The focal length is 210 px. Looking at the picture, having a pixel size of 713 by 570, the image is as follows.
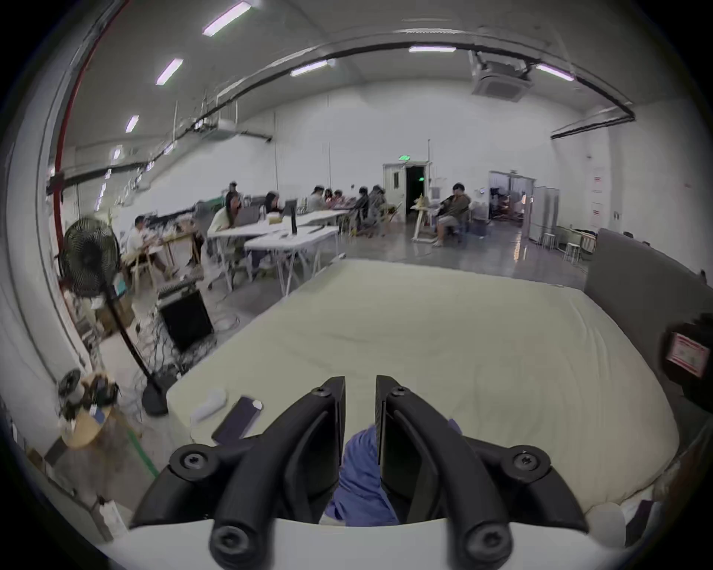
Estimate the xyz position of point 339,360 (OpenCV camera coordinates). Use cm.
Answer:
(-5.6, 24.0, 64.6)

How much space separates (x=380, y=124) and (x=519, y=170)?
4.797 metres

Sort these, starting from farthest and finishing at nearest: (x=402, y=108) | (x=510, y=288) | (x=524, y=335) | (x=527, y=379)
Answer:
(x=402, y=108) > (x=510, y=288) > (x=524, y=335) > (x=527, y=379)

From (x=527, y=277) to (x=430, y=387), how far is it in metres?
3.014

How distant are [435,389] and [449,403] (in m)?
0.059

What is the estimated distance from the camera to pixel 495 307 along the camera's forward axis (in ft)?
2.830

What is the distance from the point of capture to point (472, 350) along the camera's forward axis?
62.6 centimetres

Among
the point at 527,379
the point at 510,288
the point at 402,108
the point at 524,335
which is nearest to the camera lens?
the point at 527,379

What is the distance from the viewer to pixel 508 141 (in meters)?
4.572

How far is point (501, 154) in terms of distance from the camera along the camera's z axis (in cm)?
497.4

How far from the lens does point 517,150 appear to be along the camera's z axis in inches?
174.36

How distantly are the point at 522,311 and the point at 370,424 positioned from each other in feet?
2.870

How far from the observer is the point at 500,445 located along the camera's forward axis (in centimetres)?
31.5

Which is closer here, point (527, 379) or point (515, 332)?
point (527, 379)

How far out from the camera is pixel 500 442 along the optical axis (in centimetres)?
32.1

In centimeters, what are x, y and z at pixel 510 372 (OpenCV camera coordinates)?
(47.3, 26.9, 50.6)

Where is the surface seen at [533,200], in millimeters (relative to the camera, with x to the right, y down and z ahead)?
(5314, -2561, 4550)

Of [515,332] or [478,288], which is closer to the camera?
[515,332]

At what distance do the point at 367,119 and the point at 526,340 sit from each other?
25.843 ft

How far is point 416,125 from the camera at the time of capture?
5.571 meters

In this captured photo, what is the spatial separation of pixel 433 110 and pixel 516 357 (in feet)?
26.093

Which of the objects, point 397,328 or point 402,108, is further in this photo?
point 402,108

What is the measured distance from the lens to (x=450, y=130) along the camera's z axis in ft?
17.590
